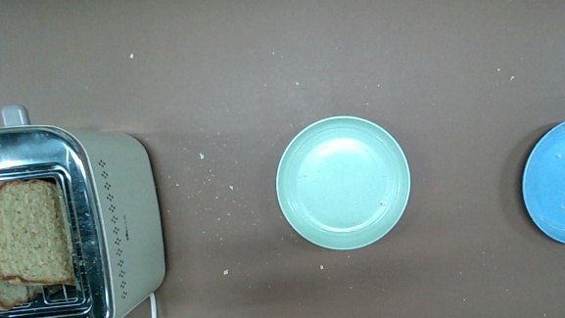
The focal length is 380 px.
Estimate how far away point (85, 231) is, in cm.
40.7
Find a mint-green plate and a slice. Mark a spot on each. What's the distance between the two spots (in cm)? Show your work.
Mint-green plate: at (343, 176), depth ≈ 57.8 cm
Slice: at (35, 256), depth ≈ 38.7 cm
Gap across the image ≈ 34.3 cm
Depth gap = 57.8 − 38.7 = 19.1 cm
Distance = √(gap across the image² + depth gap²) = √(34.3² + 19.1²) = 39.3 cm
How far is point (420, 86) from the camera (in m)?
0.568
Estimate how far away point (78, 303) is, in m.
0.419
